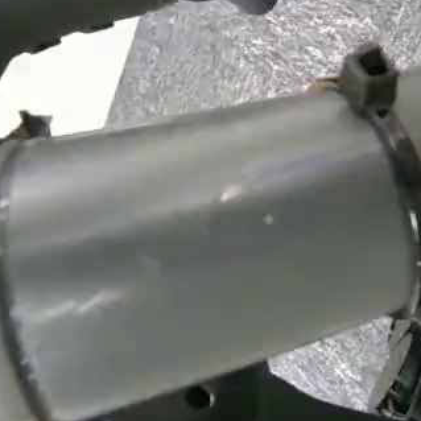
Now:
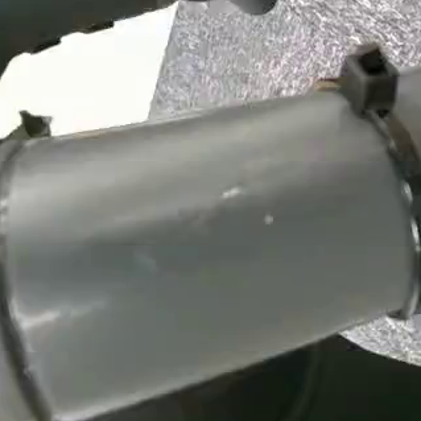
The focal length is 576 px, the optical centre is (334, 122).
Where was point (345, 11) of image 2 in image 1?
[297, 60]
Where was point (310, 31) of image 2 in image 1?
[263, 78]
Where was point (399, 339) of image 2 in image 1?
[346, 389]
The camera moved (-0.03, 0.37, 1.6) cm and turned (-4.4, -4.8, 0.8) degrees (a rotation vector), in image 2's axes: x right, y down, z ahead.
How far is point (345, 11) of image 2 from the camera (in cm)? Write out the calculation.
Same point in image 1: (297, 60)
Lens distortion: small
With the camera's turn undone = (297, 60) rotated by (4.4, 4.8, -0.8) degrees = (344, 15)
Disparity in y = 15 - 11 = 4 px, too small to triangulate
Depth ≈ 87.2 cm
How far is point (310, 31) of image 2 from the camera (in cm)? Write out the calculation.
Same point in image 1: (263, 78)
Lens distortion: small
With the camera's turn undone = (263, 78) rotated by (4.4, 4.8, -0.8) degrees = (310, 34)
Disparity in y = 34 - 31 = 3 px, too small to triangulate
Depth ≈ 93.0 cm
